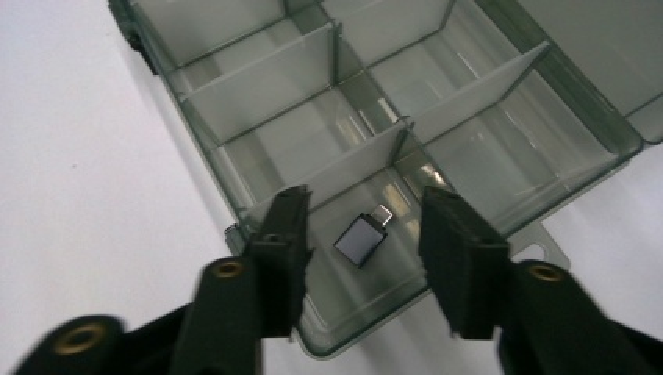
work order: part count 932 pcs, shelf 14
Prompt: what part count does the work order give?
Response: the work order gives a part count of 932 pcs.

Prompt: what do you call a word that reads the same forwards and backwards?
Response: a palindrome

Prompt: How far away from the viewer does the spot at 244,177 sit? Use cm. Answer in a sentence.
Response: It's roughly 15.5 cm from the lens.

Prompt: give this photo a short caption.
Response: a gripper hovering over a small connector in a see-through divided box.

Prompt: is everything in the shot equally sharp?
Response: no, the gripper fingers up close are blurry while the box is clearer.

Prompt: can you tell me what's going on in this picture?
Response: a clear, greenish-grey plastic organizer box sits open on a white surface, with dividers splitting it into compartments. a small grey and black piece with a metal connector lies in one of them, and the rest that can be seen look empty. two dark gripper fingers reach in from the bottom of the frame.

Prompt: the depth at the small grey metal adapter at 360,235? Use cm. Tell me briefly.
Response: About 14.0 cm from the camera.

